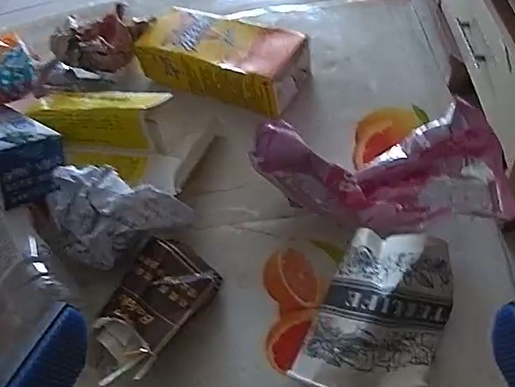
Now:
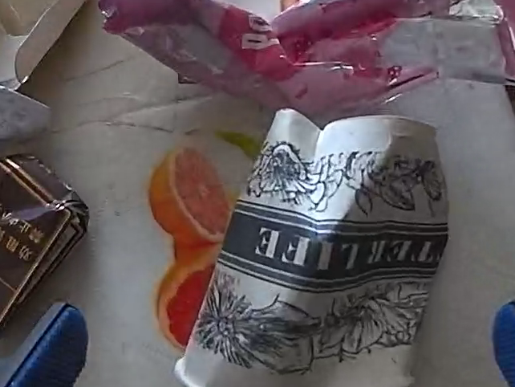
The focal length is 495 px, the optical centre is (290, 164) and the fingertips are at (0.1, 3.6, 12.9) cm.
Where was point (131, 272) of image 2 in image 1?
[248, 323]
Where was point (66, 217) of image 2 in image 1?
[212, 283]
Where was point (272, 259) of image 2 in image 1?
[356, 307]
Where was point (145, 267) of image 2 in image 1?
[259, 320]
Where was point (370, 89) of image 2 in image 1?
[410, 219]
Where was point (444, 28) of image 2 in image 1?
[457, 184]
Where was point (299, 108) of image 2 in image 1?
[371, 227]
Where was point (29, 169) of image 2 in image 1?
[183, 250]
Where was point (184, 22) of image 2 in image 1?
[305, 171]
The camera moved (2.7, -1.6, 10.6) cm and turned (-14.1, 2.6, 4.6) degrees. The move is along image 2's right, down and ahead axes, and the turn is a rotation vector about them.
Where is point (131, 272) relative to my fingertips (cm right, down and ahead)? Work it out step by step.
Match in image 1: (248, 323)
Lens distortion: too large to triangulate
Depth ~ 16.8 cm
Right of the camera ~ -5.7 cm
Down from the camera ~ 3.9 cm
From the fingertips = (right, down, depth) - fingertips = (-5.7, 3.9, 16.8) - (0.1, 3.6, 12.9) = (-5.8, 0.3, 3.9) cm
Would closing now pinch that exact spot? no
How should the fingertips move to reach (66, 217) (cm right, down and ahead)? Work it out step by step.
Match in image 1: (212, 283)
Lens distortion: too large to triangulate
Depth ~ 16.0 cm
Right of the camera ~ -7.8 cm
Down from the camera ~ 1.9 cm
From the fingertips = (right, down, depth) - fingertips = (-7.8, 1.9, 16.0) - (0.1, 3.6, 12.9) = (-7.9, -1.7, 3.1) cm
Would closing now pinch that exact spot? no
